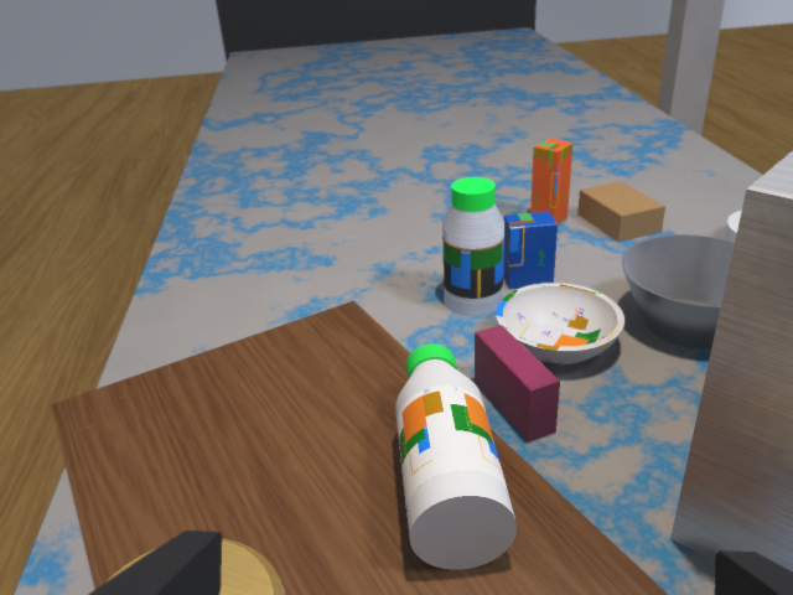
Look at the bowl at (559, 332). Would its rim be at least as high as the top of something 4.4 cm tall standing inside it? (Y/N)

N

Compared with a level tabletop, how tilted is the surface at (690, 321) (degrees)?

66

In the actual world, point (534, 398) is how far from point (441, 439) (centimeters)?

7.3

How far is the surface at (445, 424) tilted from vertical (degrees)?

86

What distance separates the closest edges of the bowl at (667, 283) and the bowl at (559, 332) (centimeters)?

1.3

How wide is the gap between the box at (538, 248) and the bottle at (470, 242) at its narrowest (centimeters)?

0.9

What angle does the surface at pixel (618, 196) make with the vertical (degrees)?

90

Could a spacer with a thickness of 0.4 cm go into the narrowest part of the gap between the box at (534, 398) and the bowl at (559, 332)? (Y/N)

Y

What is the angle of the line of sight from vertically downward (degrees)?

59

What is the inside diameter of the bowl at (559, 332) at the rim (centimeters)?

7.4

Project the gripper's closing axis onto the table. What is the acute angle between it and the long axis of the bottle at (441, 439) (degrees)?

83

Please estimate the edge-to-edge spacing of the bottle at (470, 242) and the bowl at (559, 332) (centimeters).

1.7

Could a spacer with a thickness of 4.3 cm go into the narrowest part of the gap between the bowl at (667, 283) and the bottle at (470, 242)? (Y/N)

Y

